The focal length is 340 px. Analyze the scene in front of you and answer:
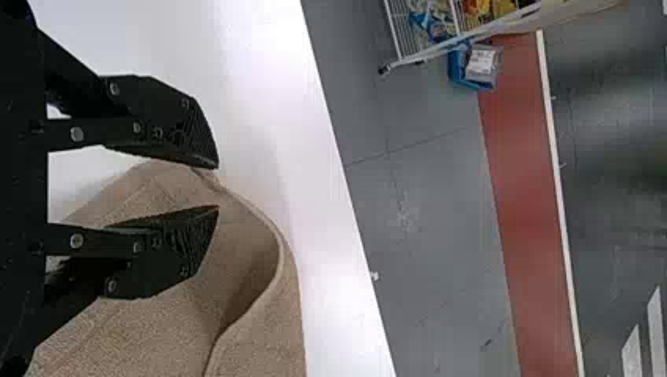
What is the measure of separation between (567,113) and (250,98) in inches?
121.45

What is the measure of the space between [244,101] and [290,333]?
208 millimetres

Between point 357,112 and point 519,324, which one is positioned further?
point 519,324

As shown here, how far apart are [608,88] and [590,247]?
1.56 metres

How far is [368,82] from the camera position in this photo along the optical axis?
143.7 cm

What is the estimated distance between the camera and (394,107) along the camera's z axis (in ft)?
5.00

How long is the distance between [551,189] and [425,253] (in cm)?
145.6

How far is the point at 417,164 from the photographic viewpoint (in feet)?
5.28

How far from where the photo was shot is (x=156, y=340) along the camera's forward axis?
0.25 meters

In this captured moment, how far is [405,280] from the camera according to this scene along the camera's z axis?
1553 mm

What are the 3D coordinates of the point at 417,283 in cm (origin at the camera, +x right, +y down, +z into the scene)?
(39.6, 45.6, 160.6)

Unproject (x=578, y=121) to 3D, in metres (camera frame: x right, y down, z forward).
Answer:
(2.021, -0.542, 2.790)

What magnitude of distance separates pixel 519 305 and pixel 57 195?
2528 mm

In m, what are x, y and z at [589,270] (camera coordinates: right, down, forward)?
(2.207, 0.727, 2.914)

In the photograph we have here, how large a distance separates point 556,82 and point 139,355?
3.08 m

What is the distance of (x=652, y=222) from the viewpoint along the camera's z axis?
4.10 metres

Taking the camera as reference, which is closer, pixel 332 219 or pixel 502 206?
pixel 332 219

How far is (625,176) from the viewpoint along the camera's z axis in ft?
11.51

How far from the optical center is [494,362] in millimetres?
2006

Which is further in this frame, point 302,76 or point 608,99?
point 608,99

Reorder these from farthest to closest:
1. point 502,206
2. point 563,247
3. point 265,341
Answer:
point 563,247 → point 502,206 → point 265,341

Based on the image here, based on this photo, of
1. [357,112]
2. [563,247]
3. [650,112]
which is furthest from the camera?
[650,112]

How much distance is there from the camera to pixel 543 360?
238.6 cm
